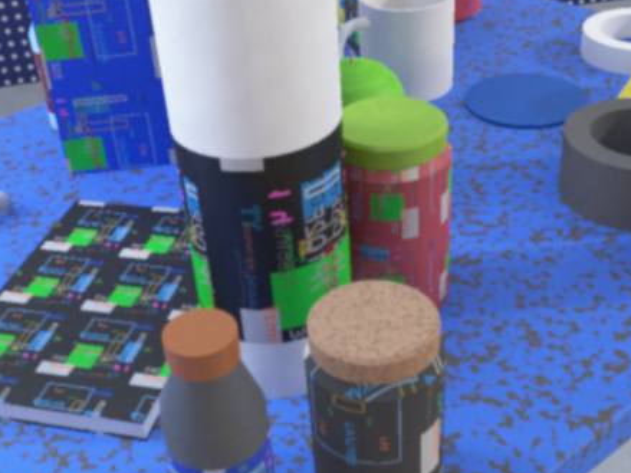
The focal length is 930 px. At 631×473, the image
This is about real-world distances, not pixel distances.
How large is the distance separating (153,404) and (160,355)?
0.041 meters

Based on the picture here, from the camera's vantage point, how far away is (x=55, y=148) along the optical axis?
2.642ft

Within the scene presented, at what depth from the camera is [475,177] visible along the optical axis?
72.0cm

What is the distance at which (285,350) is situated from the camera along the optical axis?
1.675ft

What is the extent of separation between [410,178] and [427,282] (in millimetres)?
75

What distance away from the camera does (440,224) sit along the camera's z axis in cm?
54.5

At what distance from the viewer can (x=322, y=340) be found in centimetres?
40.0

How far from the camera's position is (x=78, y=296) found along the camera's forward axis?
1.963 ft

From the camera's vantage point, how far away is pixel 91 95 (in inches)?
28.62

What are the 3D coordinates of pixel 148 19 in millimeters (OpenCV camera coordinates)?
(-124, -162, 699)

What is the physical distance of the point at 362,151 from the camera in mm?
511

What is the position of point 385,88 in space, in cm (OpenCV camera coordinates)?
(5.4, -11.3, 71.6)

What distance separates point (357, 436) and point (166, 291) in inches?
8.92
